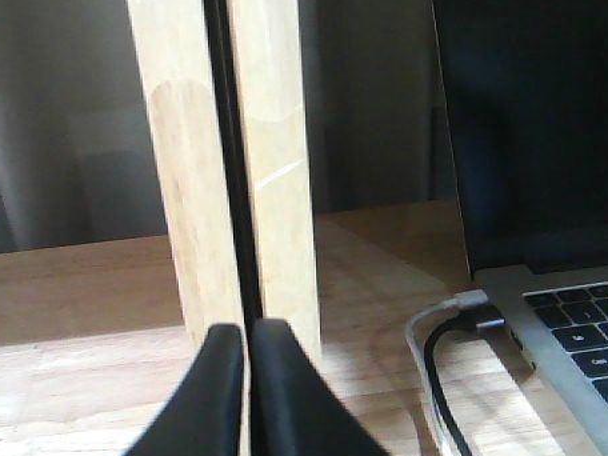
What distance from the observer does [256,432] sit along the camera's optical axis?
0.092 metres

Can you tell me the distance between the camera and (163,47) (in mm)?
165

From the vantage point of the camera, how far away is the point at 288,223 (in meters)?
0.195

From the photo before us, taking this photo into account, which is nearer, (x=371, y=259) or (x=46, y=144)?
(x=371, y=259)

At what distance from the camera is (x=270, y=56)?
171mm

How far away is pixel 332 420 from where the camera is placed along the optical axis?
0.272ft

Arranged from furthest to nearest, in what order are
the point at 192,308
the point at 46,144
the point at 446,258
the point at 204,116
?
the point at 46,144
the point at 446,258
the point at 192,308
the point at 204,116

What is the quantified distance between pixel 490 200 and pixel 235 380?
0.347 metres

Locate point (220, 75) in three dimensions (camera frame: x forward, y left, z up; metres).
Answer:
(0.178, 0.023, 0.042)

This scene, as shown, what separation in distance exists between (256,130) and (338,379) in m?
0.210

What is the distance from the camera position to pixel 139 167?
579 mm

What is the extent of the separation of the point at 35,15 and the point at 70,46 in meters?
0.035

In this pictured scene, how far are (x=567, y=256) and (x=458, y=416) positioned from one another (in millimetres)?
146

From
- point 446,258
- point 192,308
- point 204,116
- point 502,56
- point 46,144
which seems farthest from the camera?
point 46,144

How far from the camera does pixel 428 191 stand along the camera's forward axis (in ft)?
1.986

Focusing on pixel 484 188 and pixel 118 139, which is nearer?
pixel 484 188

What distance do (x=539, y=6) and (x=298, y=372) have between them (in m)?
0.377

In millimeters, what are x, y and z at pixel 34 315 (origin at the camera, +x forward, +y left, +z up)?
(432, 180, -59)

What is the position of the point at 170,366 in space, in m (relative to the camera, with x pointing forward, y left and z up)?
(0.375, 0.076, -0.079)

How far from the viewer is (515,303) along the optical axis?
38.4cm

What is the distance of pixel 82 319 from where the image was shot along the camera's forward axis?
0.422 meters

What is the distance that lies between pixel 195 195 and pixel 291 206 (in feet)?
0.093
